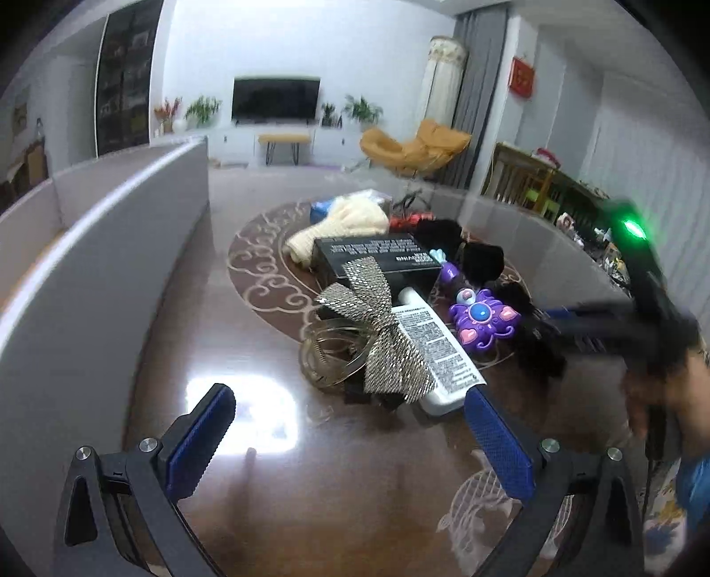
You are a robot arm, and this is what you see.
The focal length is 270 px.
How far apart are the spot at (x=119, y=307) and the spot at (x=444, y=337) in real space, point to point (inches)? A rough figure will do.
9 inches
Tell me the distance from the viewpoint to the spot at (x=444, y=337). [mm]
192 millimeters
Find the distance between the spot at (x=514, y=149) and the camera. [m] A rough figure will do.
1.72 meters
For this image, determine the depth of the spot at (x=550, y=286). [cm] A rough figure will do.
33 centimeters
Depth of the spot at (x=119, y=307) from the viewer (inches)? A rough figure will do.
5 inches
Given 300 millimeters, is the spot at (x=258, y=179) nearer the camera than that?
nope
